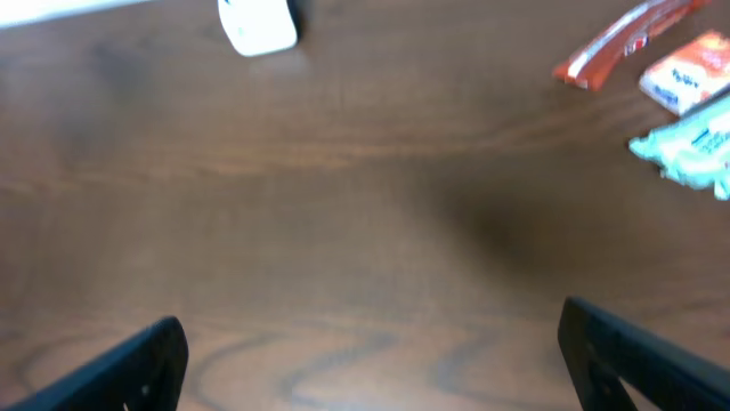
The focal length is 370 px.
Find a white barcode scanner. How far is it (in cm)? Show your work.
Position in the image: (259, 21)
Edge pixels: (224, 28), (295, 28)
Size in the image = 295 - 224 = 71 px
Real size ≈ 9.1 cm
Distance = focal length × real size / size in the image = 370 × 9.1 / 71 = 47.4 cm
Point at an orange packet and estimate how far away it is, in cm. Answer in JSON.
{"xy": [686, 79], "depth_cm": 33.5}
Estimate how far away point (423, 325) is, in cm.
32.7
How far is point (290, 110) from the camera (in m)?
0.456
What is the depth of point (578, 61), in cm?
37.4
